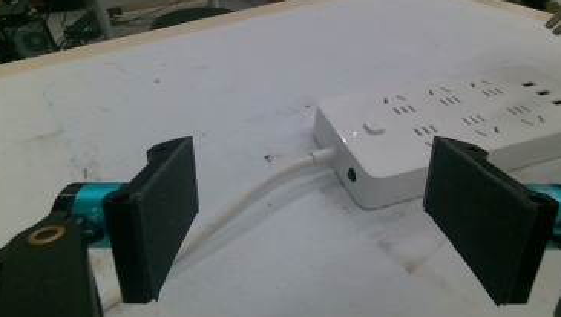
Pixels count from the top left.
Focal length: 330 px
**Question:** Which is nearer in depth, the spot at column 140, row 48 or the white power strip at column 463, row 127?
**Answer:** the white power strip at column 463, row 127

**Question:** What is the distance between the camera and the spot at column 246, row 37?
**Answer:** 40.3 centimeters

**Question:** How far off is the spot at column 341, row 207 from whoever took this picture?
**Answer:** 21.2 centimeters

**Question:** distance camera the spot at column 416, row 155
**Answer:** 20.6 centimeters

